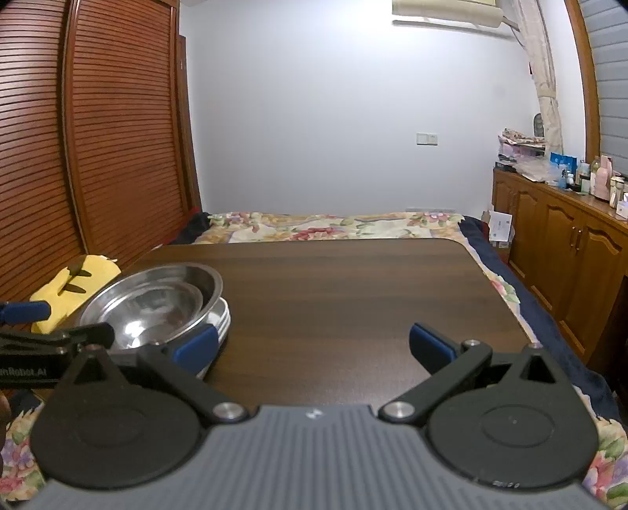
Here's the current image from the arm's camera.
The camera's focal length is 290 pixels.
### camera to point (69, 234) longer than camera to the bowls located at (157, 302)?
Yes.

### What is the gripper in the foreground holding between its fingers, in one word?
Nothing

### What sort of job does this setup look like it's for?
Handling dishes on a table

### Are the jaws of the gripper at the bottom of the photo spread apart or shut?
The gripper is open, with its two blue-tipped fingers spread apart.

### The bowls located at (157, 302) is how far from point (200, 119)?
The distance is about 2.31 m.

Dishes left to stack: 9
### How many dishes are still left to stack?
9 dishes

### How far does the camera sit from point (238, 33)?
It's roughly 1.75 m from the lens.

